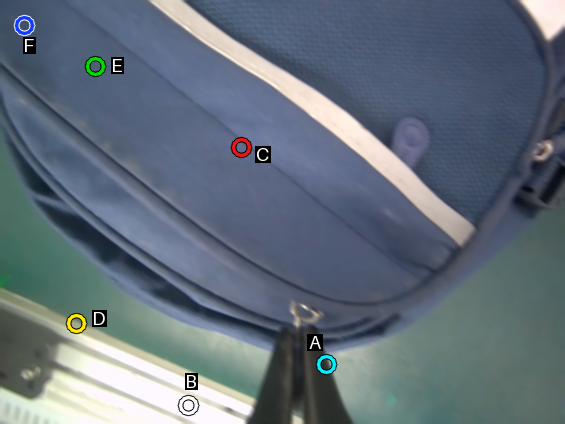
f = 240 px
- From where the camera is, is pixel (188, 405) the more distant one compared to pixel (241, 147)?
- yes
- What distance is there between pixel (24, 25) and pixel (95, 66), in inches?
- ~1.3 inches
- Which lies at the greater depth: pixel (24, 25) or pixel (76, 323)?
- pixel (76, 323)
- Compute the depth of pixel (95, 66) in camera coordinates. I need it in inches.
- ~3.7 inches
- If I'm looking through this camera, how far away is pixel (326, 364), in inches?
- ~2.9 inches
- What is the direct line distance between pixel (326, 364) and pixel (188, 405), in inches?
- ~10.4 inches
